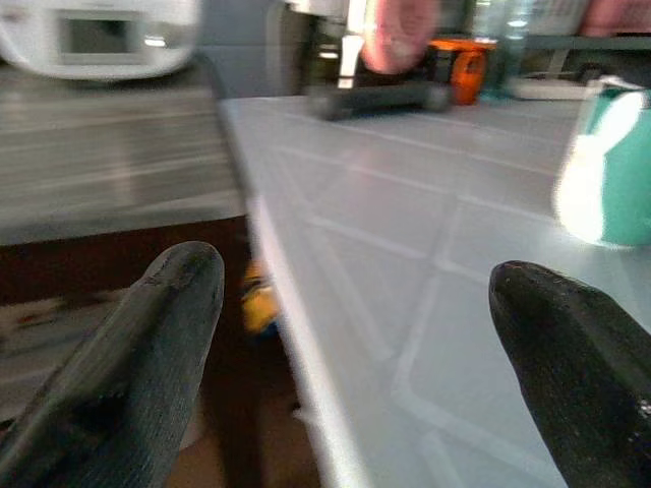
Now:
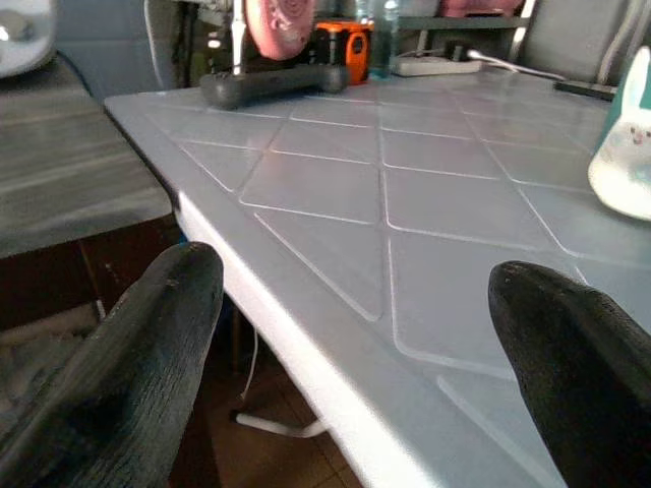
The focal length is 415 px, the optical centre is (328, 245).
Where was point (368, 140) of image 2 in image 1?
[454, 167]
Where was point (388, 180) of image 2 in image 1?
[457, 213]
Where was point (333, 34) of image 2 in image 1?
[448, 52]
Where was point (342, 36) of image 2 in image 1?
[456, 54]
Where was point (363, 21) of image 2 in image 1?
[485, 40]
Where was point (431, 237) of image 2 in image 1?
[482, 282]
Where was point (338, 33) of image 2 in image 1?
[453, 51]
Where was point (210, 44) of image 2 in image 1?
[323, 55]
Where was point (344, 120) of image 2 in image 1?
[436, 142]
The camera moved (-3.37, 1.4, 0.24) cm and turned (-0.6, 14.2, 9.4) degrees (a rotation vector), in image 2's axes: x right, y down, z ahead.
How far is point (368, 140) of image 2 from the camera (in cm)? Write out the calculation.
Same point in image 1: (454, 167)
Lens distortion: small
With the camera's turn undone = (454, 167) rotated by (0.6, -14.2, -9.4) degrees = (334, 155)
Shift in x = 334 − 368 = -34 px
Pixels from centre = 334 − 328 = 6 px
Depth = (focal length × move right − pixels from centre × move ahead) ÷ shift = (415 × (-3.37) − 6 × 0.24) ÷ (-34) = (-1398.55 − 1.44) ÷ (-34) = -1399.99 ÷ (-34) = 41.2 cm
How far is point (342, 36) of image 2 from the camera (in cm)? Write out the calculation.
Same point in image 1: (456, 54)
Lens distortion: small
With the camera's turn undone = (456, 54) rotated by (0.6, -14.2, -9.4) degrees = (318, 46)
Shift in x = 318 − 342 = -24 px
Pixels from centre = 318 − 328 = -10 px
Depth = (focal length × move right − pixels from centre × move ahead) ÷ shift = (415 × (-3.37) − (-10) × 0.24) ÷ (-24) = (-1398.55 − (-2.4)) ÷ (-24) = -1396.15 ÷ (-24) = 58.2 cm
